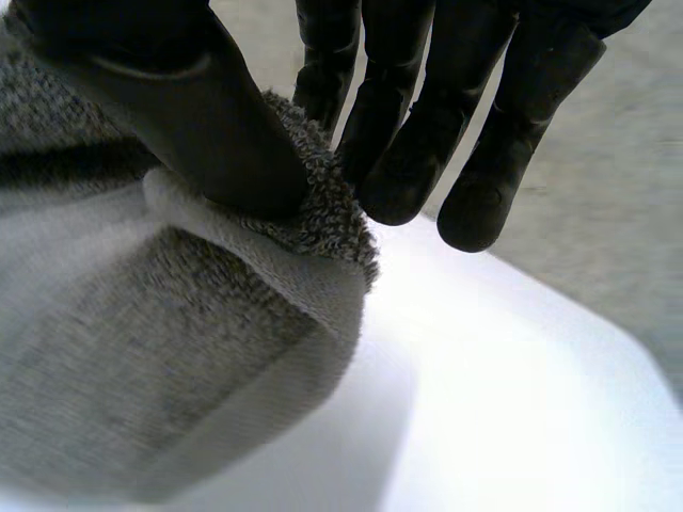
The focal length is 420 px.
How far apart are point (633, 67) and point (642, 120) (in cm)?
6.3

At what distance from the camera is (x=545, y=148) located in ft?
1.832

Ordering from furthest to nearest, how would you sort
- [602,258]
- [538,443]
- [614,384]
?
[602,258] → [614,384] → [538,443]

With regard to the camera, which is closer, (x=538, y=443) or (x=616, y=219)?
(x=538, y=443)

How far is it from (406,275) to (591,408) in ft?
0.663

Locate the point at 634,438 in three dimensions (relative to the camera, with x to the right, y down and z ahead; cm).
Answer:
(24.6, 15.5, 34.6)

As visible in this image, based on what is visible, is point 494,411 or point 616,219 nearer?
point 494,411

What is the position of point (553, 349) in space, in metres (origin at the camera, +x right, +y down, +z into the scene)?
(0.218, 0.098, 0.422)

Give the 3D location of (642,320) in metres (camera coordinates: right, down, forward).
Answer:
(0.422, 0.094, 0.576)

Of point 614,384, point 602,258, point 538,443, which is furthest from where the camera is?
point 602,258

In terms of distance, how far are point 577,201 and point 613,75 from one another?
158 mm

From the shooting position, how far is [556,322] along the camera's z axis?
19.38 inches

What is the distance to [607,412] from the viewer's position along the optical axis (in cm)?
36.4

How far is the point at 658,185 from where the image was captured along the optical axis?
1.721 ft

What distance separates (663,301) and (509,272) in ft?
0.670

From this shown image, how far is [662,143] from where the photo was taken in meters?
0.510

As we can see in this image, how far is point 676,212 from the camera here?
1.726 feet

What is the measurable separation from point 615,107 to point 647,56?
6.1 centimetres

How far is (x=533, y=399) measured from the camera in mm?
326

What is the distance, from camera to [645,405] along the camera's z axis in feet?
1.344

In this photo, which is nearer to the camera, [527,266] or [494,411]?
[494,411]

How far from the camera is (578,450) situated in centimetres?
29.7

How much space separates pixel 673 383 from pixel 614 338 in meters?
0.143
